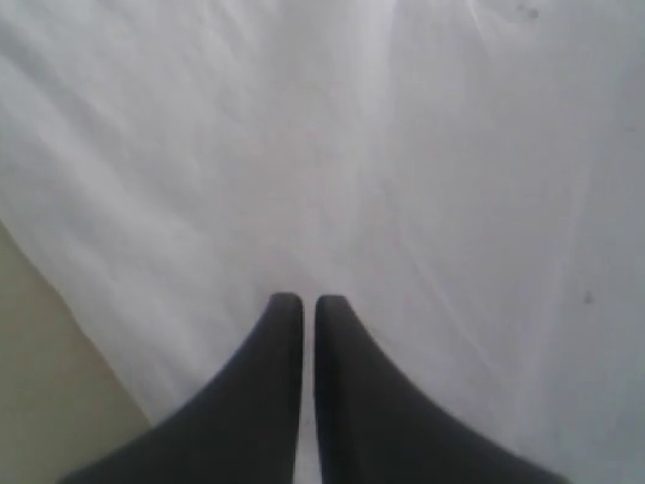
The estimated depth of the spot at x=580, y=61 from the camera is 24 centimeters.
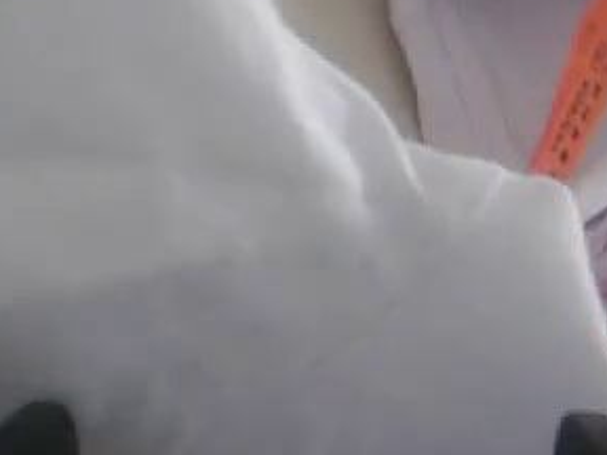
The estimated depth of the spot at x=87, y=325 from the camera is 12 centimeters.
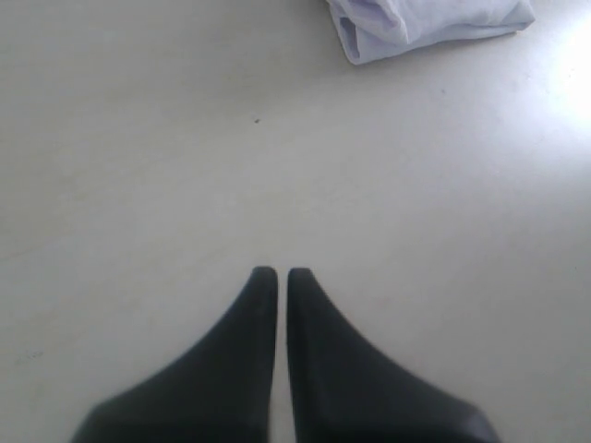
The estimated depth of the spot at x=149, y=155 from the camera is 24 centimeters.
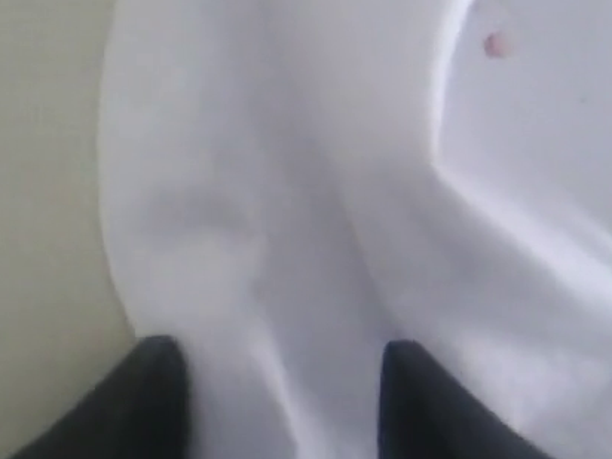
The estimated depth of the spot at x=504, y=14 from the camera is 16 centimeters.
